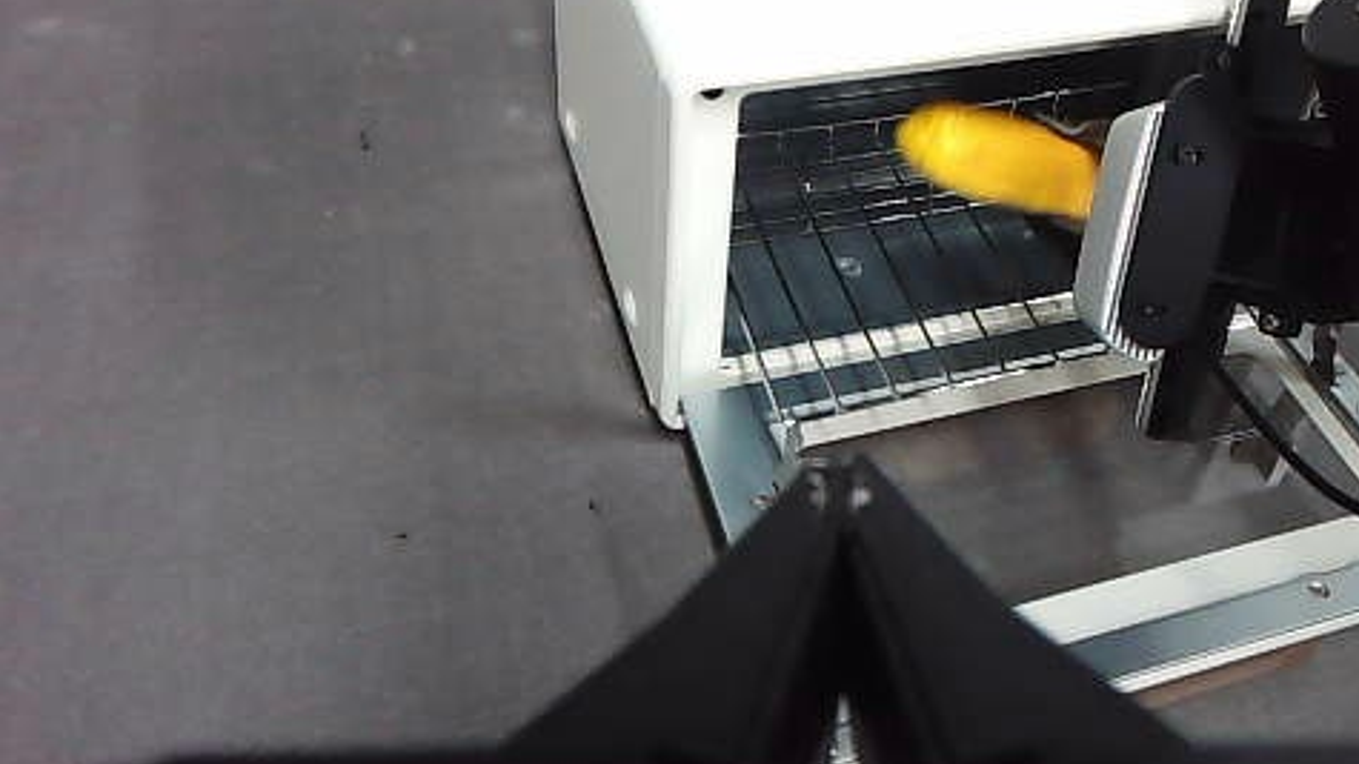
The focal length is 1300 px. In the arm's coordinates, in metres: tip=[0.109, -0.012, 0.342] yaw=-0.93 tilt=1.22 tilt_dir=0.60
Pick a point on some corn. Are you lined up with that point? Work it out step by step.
Corn: at (997, 155)
Spot straight below the gripper: below the picture
Error right in the picture ≈ 0.072 m
Error up in the picture ≈ 0.283 m
Picture right, in the arm's axes = (cos(yaw), sin(yaw)) = (cos(-0.93), sin(-0.93)) = (0.598, -0.802)
Picture up, in the arm's axes = (-sin(yaw), cos(yaw)) = (0.802, 0.598)
Move = error right · picture right + error up · picture up = 0.072 · (0.598, -0.802) + 0.283 · (0.802, 0.598) = (0.270, 0.111) m
Goal = tip + move = (0.109, -0.012) + (0.270, 0.111) = (0.379, 0.099) m
Distance to move = √(0.270² + 0.111²) = 0.292 m
Lined up (within 0.02 m)? 0.292 ≥ 0.02, so no
